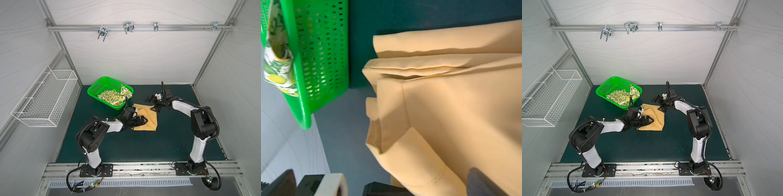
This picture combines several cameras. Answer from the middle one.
Question: How far would my fingertips travel in a straight line to get to the lemon-print skirt located at (276, 51)?
A) 6.3 inches B) 4.0 inches
Answer: A

Question: The green perforated basket located at (319, 24) relative to the end effector axis, up/down, as seen from the wrist camera?
A) up 1.9 inches B) down 1.9 inches
Answer: A

Question: Would the gripper still be short of the orange skirt located at (501, 118) after advancing 0.7 inches in the direction it points?
A) No B) Yes
Answer: B

